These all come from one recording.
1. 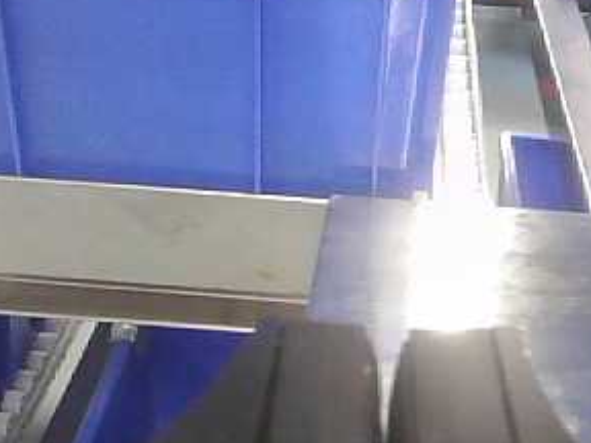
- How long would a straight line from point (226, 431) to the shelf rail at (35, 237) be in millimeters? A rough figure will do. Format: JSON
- {"answer_mm": 534}
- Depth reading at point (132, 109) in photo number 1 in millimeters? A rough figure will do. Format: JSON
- {"answer_mm": 563}
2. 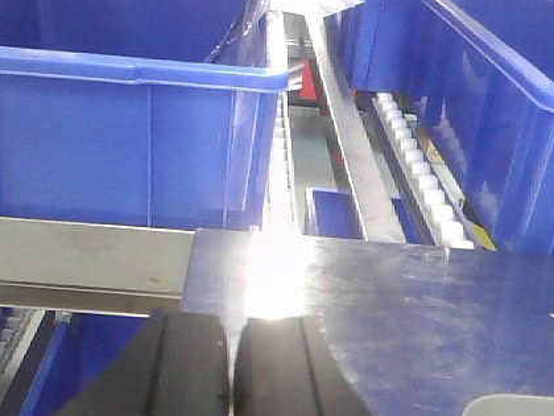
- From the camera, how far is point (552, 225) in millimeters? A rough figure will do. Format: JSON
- {"answer_mm": 577}
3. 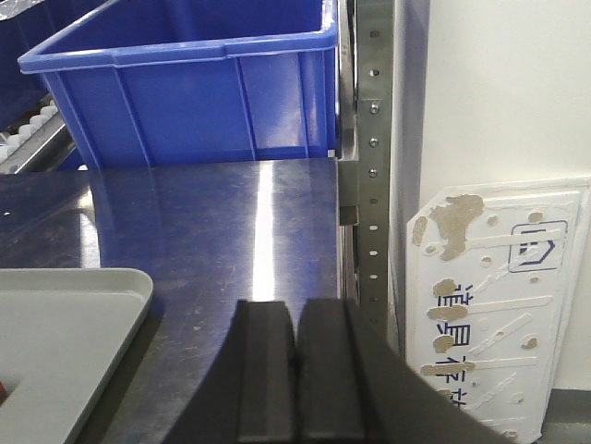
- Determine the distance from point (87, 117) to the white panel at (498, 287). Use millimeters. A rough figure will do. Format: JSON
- {"answer_mm": 711}
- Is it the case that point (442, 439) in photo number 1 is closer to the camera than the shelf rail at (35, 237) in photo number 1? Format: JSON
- {"answer": true}
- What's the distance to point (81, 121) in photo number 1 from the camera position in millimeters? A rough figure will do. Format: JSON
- {"answer_mm": 571}
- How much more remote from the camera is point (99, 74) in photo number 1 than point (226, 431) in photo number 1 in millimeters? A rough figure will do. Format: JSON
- {"answer_mm": 455}
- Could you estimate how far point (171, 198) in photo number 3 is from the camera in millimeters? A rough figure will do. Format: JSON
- {"answer_mm": 479}
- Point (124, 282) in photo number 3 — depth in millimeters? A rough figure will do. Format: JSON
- {"answer_mm": 338}
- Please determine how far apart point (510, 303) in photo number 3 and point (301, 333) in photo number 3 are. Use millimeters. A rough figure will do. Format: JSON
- {"answer_mm": 843}
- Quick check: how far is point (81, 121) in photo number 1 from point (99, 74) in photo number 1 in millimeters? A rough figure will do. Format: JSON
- {"answer_mm": 34}
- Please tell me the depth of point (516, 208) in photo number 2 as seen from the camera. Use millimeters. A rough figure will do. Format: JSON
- {"answer_mm": 590}
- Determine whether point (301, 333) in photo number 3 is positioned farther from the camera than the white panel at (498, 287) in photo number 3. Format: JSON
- {"answer": false}
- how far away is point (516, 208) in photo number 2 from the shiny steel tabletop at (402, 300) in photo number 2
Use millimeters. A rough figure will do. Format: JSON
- {"answer_mm": 168}
